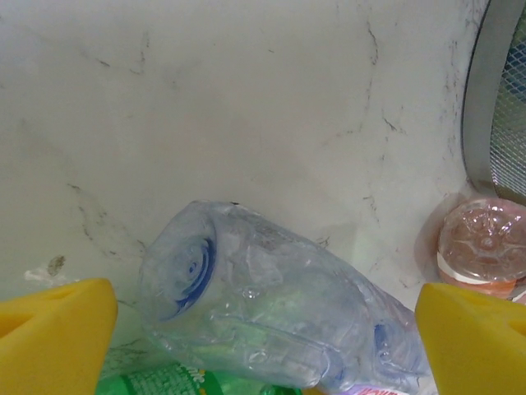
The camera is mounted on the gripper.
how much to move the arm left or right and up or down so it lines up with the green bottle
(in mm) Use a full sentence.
To line the gripper up with the green bottle, it should move 35 millimetres left and 50 millimetres down.
